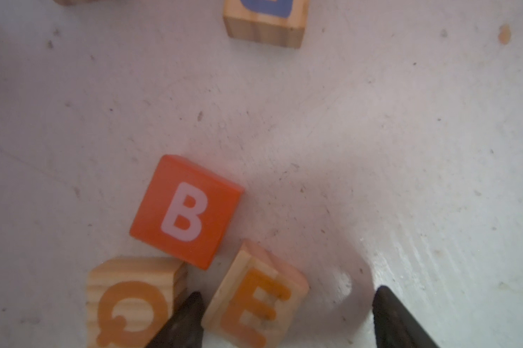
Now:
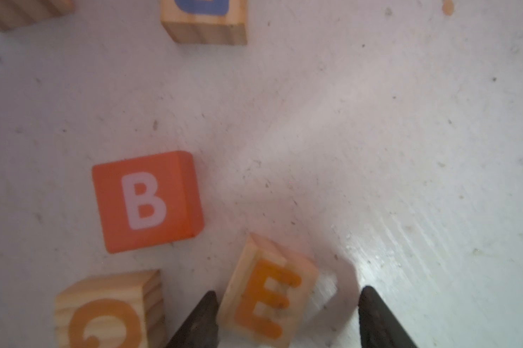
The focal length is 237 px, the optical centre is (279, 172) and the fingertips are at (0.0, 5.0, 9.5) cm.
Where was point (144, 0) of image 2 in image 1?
out of view
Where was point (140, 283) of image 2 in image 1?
[172, 270]
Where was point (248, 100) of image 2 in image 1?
[294, 103]
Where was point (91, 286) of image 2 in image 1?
[125, 267]
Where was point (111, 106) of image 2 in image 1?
[159, 92]
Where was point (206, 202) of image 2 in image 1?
[239, 198]
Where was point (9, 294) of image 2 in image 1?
[41, 262]
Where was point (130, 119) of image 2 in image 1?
[176, 107]
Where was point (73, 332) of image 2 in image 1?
[103, 309]
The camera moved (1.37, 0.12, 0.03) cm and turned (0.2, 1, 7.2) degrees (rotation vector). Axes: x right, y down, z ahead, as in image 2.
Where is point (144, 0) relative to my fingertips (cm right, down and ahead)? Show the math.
In image 1: out of view, so can't triangulate
Depth by eye: about 9.3 cm
Right of the camera: about -5.3 cm
Down from the camera: about -6.4 cm
Offset = (right, down, depth) - fingertips = (-5.3, -6.4, 9.3) - (0.0, 5.0, 9.5) = (-5.3, -11.4, -0.2) cm
Between the fingers? no
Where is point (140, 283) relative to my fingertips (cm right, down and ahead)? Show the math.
In image 1: (172, 270)
Lens distortion: small
With the camera's turn undone = (172, 270) rotated by (-0.2, -1, -7.2) degrees = (180, 285)
Disparity in x = 180 - 140 = 40 px
Pixels from centre = 180 - 279 = -99 px
Depth = (focal length * move right - pixels from centre * move ahead) / disparity = (237 * 1.37 - (-99) * 0.03) / 40 = (324.69 - (-2.97)) / 40 = 327.66 / 40 = 8.2 cm
Right of the camera: about -4.8 cm
Down from the camera: about 3.6 cm
Offset = (right, down, depth) - fingertips = (-4.8, 3.6, 8.2) - (0.0, 5.0, 9.5) = (-4.8, -1.4, -1.3) cm
Between the fingers? no
